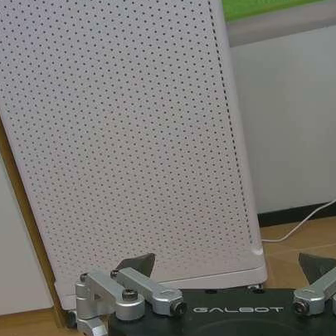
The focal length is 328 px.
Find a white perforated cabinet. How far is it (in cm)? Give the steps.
Location: (110, 130)
Edges: (11, 148), (238, 110)
Size in pixels = √((238 - 11)² + (148 - 110)²) = 230 px
Physical size ≈ 54.0 cm
Distance = focal length · physical size / size in pixels = 328 · 54.0 / 230 = 77.0 cm
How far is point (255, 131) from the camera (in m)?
1.212
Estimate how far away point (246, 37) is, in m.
1.130
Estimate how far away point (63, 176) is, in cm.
77.9
